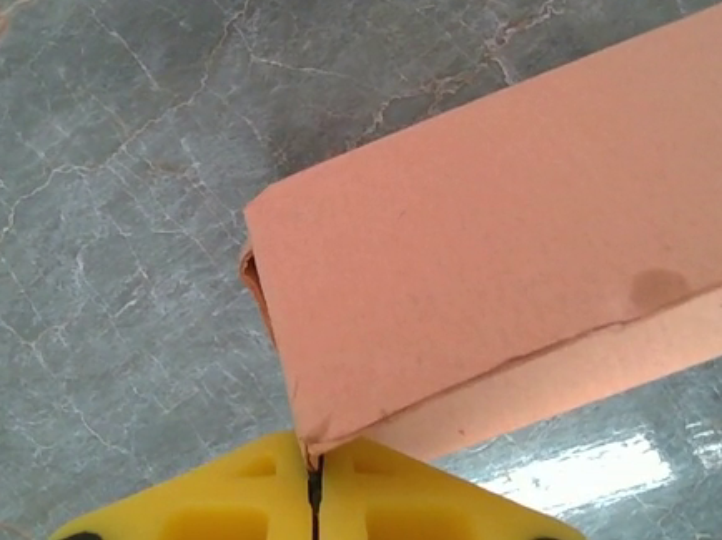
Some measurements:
From where the picture was taken, pixel x=566, y=499 is about 21.8 centimeters away.
The offset in depth of pixel x=283, y=30 relative to pixel x=276, y=502 is 11.6 centimeters.
The distance from the camera to pixel x=55, y=253 is 19.4 centimeters.
Seen from the camera, pixel x=686, y=492 lies at a depth of 22.0 centimeters.
